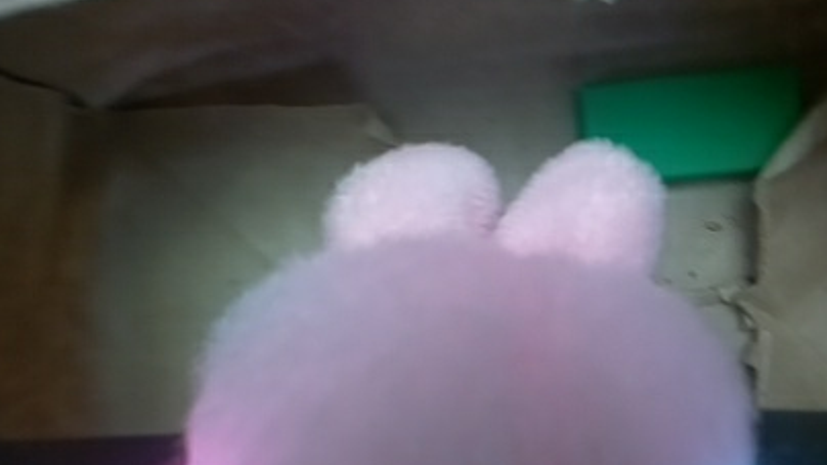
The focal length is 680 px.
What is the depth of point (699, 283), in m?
0.210
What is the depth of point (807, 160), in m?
0.211
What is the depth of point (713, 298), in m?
0.208
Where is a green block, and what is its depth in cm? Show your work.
Position in the image: (711, 123)
Endpoints: (585, 137), (799, 115)
Span in the image = sqrt((799 - 585)^2 + (137 - 115)^2) = 215 px
Actual span ≈ 7.0 cm
Distance from the camera = focal length * actual span / span in the image = 680 * 7.0 / 215 = 22.1 cm
